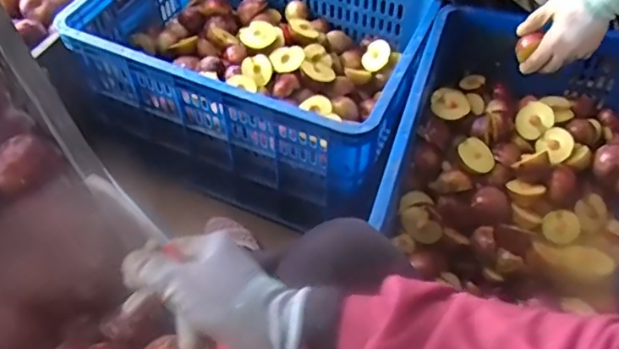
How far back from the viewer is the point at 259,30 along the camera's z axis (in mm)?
1022

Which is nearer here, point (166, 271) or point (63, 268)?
point (166, 271)

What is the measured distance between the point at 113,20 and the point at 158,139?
244 millimetres

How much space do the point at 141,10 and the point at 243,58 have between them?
252mm

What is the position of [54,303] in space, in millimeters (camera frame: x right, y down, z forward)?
(-253, 128, 600)

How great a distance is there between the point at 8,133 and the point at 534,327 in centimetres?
48.3

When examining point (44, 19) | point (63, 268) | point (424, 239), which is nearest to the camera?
point (63, 268)

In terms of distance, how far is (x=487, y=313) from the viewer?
14.57 inches

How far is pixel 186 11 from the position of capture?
1.120 m

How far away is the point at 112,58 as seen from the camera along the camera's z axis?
3.013 ft

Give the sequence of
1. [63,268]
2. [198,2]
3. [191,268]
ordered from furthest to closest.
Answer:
[198,2] → [63,268] → [191,268]

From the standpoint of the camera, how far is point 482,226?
2.832ft

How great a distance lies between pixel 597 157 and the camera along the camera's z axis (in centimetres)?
93.9

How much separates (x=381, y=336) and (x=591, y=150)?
0.709 metres

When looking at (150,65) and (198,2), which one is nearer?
(150,65)

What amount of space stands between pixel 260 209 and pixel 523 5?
564mm

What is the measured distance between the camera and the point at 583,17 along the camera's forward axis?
74.6cm

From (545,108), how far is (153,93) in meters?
0.611

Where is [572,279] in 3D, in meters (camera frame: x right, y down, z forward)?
(0.374, 0.150, 0.829)

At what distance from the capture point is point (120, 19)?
1.084 metres

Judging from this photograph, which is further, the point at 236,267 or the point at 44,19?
the point at 44,19

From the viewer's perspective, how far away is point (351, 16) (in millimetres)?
1093

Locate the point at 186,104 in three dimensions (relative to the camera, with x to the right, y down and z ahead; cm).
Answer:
(-19.2, -10.9, 92.4)
